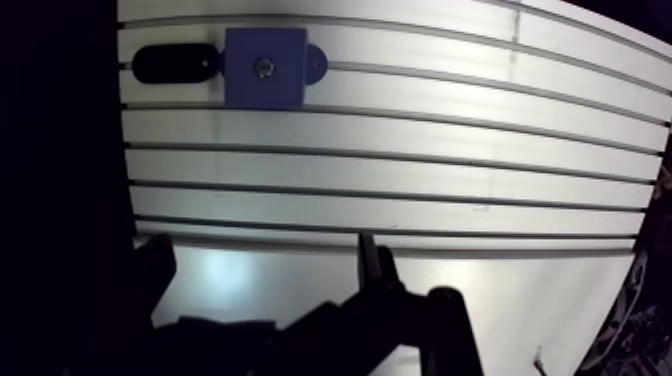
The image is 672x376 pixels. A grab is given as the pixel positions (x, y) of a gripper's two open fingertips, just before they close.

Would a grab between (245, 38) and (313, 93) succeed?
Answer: No

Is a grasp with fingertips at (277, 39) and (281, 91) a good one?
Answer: No

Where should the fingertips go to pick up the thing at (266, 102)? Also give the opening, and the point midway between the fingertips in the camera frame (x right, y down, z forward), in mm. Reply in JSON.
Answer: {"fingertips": [[255, 108], [272, 21]], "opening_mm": 90, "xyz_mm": [-68, -131, 359]}

